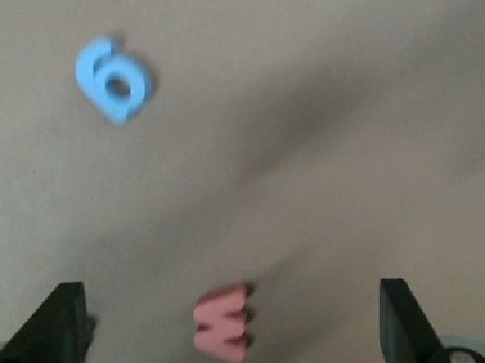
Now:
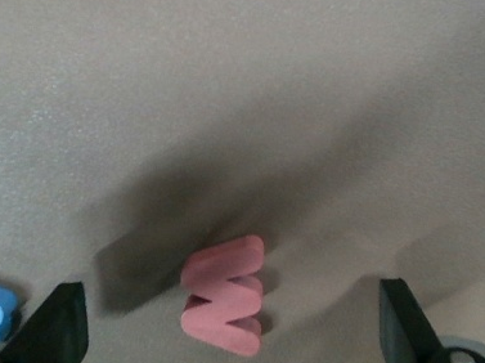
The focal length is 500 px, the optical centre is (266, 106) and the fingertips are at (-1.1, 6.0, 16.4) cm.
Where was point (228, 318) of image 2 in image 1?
[223, 339]
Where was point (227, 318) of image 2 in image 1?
[222, 339]
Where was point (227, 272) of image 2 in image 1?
[223, 310]
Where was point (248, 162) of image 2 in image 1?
[235, 229]
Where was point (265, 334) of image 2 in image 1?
[248, 347]
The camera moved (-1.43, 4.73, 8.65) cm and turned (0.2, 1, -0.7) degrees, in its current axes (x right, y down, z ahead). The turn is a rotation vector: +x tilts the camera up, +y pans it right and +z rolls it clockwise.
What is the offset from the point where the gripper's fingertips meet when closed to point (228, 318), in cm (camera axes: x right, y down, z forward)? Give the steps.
In image 1: (223, 339)
Lens distortion: small
With the camera's turn undone = (223, 339) rotated by (-0.2, -1, 0.7) degrees = (211, 341)
Disparity in y = 341 - 318 = 23 px
Pixels from centre = 341 - 106 = 235 px
Depth = (focal length × move down - pixels from centre × move ahead) / disparity = (500 × 4.73 - 235 × 8.65) / 23 = (2365 - 2032.75) / 23 = 332.25 / 23 = 14.4 cm
Right of the camera = (x - centre x) × depth / focal length = (228 - 266) × 14.4 / 500 = -1.1 cm
Down from the camera = (y - centre y) × depth / focal length = (318 - 106) × 14.4 / 500 = 6.1 cm
Offset = (right, down, depth) - fingertips = (-1.1, 6.1, 14.4) - (-1.1, 6.0, 16.4) = (0.0, 0.1, -2.0) cm
Is that point where the fingertips would close? yes
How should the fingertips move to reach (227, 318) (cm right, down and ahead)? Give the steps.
In image 1: (222, 339)
Lens distortion: small
With the camera's turn undone = (222, 339) rotated by (-0.2, -1, 0.7) degrees = (210, 341)
Disparity in y = 341 - 318 = 23 px
Pixels from centre = 341 - 106 = 235 px
Depth = (focal length × move down - pixels from centre × move ahead) / disparity = (500 × 4.73 - 235 × 8.65) / 23 = (2365 - 2032.75) / 23 = 332.25 / 23 = 14.4 cm
Right of the camera = (x - centre x) × depth / focal length = (227 - 266) × 14.4 / 500 = -1.1 cm
Down from the camera = (y - centre y) × depth / focal length = (318 - 106) × 14.4 / 500 = 6.1 cm
Offset = (right, down, depth) - fingertips = (-1.1, 6.1, 14.4) - (-1.1, 6.0, 16.4) = (0.0, 0.1, -2.0) cm
Is that point where the fingertips would close? yes
